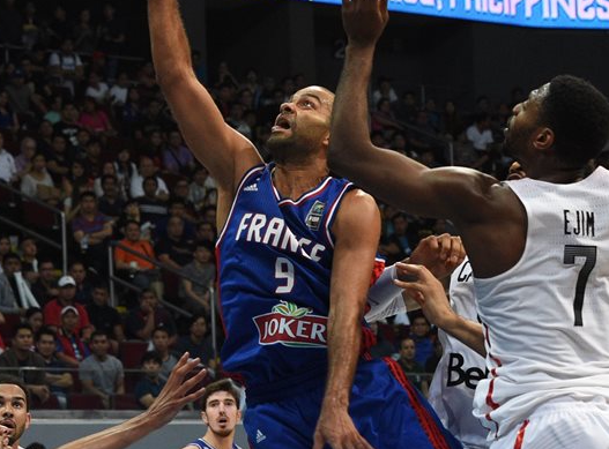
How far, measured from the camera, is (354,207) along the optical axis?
5.98m

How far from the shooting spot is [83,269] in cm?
1782

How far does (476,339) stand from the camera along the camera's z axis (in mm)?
6408

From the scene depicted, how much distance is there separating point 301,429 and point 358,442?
1.11ft

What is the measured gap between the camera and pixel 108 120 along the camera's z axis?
22307 millimetres

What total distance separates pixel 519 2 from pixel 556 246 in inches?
910

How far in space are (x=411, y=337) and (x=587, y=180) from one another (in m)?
13.1

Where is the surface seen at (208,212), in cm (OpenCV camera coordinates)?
(-111, -13, 2085)

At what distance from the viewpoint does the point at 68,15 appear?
2635cm

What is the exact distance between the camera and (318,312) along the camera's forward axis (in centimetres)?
592

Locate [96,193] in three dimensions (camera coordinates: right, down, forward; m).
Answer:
(-2.27, -0.34, 19.77)

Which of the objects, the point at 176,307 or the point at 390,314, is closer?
the point at 390,314

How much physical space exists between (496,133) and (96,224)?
9115 mm

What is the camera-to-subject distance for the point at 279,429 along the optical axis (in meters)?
5.92

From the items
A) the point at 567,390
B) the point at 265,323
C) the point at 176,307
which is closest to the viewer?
the point at 567,390

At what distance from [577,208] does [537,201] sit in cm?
11

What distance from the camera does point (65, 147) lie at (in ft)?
68.4

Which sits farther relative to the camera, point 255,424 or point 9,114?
point 9,114

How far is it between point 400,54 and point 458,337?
23.6 metres

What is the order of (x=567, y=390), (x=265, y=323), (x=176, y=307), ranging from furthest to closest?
(x=176, y=307), (x=265, y=323), (x=567, y=390)

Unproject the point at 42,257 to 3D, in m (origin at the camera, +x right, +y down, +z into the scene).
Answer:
(-2.70, 0.35, 18.63)

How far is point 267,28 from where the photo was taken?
27578mm

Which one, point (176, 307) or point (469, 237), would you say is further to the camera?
point (176, 307)
